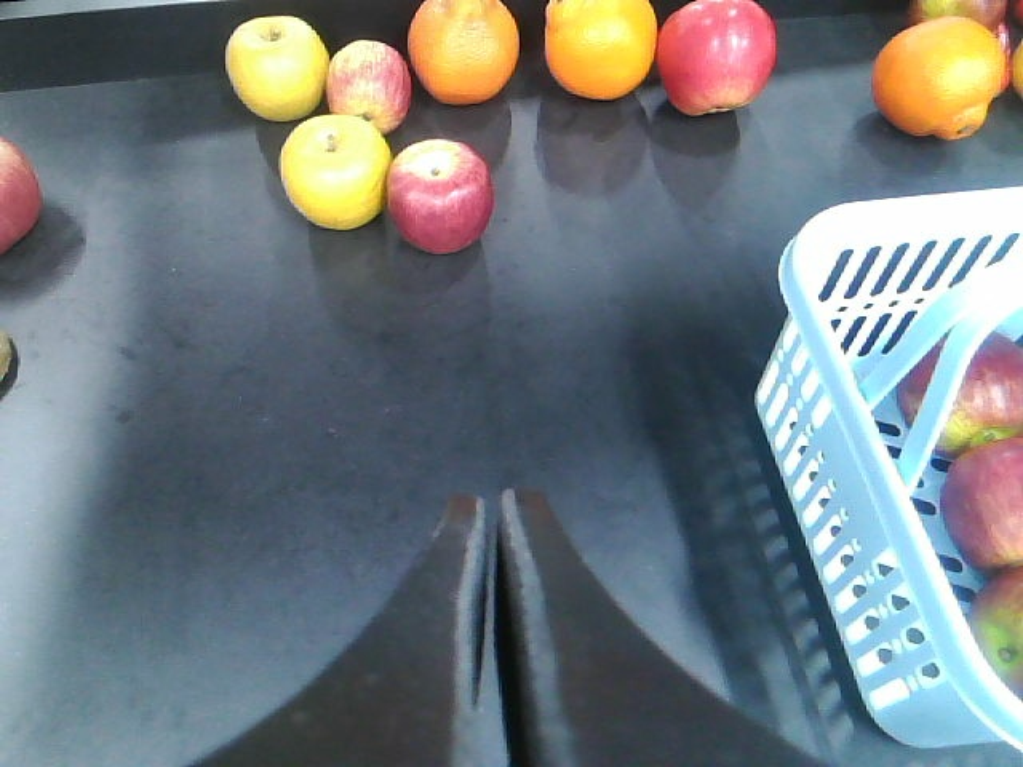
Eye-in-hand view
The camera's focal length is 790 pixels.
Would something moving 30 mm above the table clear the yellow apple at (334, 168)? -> No
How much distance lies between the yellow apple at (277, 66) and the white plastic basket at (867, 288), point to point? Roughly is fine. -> Roughly 454 mm.
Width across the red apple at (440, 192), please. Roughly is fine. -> 74 mm or so.
